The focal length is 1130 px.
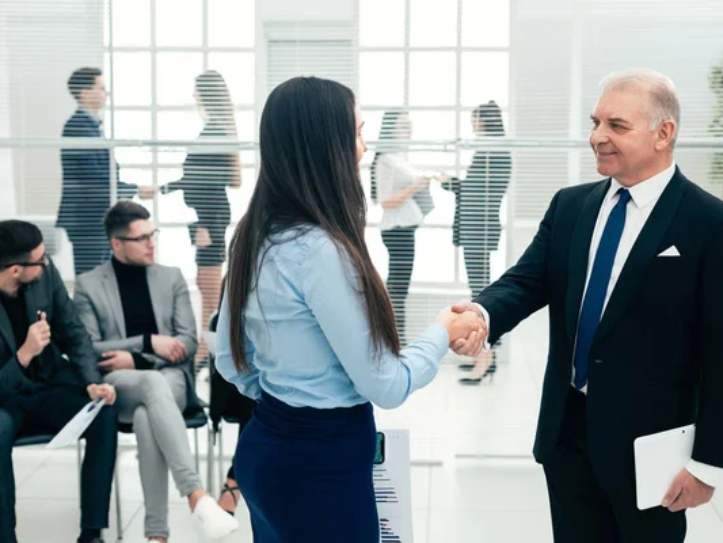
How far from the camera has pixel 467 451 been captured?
5.22m

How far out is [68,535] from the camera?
432 centimetres

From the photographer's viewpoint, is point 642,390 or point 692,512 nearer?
point 642,390

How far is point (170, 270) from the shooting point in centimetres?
470

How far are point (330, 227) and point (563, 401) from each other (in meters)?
0.76

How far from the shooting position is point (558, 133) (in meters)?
5.00

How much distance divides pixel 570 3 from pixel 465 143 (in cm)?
76

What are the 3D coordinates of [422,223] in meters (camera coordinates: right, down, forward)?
(0.28, -0.22, 5.09)

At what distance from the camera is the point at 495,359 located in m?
5.18

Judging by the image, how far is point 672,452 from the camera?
8.10ft

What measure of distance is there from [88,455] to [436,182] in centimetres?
194

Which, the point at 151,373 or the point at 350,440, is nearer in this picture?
the point at 350,440

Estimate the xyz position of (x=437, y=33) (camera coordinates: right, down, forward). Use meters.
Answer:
(0.34, -1.05, 4.99)

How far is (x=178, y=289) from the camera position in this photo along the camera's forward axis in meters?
4.67

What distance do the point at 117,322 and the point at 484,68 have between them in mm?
1936

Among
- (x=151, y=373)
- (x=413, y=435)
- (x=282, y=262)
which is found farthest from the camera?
(x=413, y=435)

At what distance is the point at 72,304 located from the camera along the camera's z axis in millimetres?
4368

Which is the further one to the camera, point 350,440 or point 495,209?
point 495,209

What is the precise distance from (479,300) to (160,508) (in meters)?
1.81

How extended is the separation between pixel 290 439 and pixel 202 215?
298cm

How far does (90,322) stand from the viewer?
15.0ft

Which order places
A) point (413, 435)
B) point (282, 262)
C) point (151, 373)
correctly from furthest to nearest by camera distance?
point (413, 435)
point (151, 373)
point (282, 262)

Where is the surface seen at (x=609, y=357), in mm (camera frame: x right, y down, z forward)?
(547, 190, 2490)
